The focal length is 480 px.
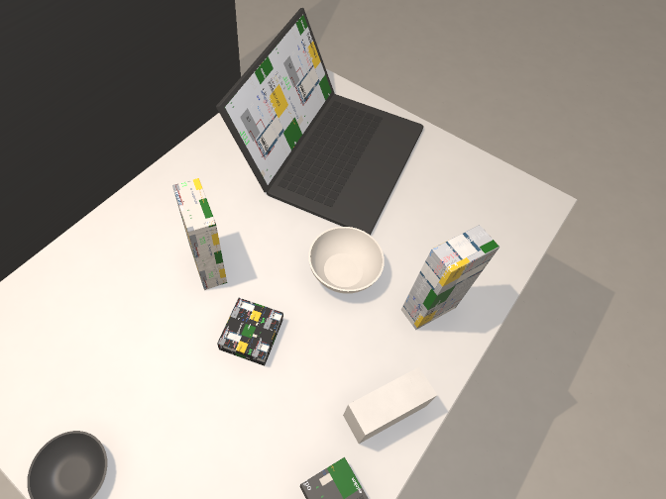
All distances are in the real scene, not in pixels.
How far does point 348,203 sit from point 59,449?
0.60m

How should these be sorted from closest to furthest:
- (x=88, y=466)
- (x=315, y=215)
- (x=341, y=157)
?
(x=88, y=466) → (x=315, y=215) → (x=341, y=157)

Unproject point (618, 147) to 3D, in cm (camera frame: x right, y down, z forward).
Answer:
(110.9, -40.0, 198.3)

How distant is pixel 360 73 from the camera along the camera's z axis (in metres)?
2.10

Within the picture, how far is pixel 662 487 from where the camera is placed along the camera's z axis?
1.31 metres

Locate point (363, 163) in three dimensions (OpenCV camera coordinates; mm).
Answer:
(58, -167, 948)

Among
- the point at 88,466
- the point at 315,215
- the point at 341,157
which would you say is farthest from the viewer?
the point at 341,157

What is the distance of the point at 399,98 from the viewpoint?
6.662 ft

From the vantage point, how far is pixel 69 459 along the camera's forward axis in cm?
62.5

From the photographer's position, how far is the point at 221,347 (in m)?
0.72

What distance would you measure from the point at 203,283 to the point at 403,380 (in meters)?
0.34

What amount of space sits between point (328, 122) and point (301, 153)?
105 mm

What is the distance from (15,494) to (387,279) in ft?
3.54

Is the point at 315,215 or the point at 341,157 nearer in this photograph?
the point at 315,215

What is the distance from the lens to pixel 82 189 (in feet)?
3.49

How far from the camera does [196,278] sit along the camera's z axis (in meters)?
0.79

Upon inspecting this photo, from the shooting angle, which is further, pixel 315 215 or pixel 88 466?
pixel 315 215

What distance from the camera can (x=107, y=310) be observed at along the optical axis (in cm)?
74.7

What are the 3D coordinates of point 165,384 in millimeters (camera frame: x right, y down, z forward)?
(-248, 200, 696)

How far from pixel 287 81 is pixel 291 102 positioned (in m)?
0.04

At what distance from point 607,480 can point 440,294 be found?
98.8 cm

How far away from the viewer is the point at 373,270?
81.3 cm
